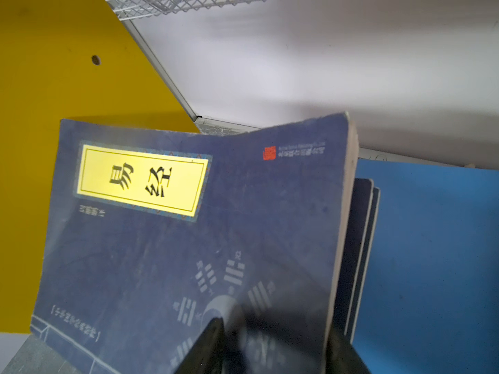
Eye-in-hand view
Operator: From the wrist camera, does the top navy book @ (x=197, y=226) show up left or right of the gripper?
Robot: left
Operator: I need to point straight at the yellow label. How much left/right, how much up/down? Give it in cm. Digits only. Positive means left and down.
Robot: (+6.2, -3.6)
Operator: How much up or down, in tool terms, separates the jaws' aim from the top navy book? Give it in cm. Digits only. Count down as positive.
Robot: -2.3
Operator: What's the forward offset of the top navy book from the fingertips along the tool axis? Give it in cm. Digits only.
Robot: 3.7
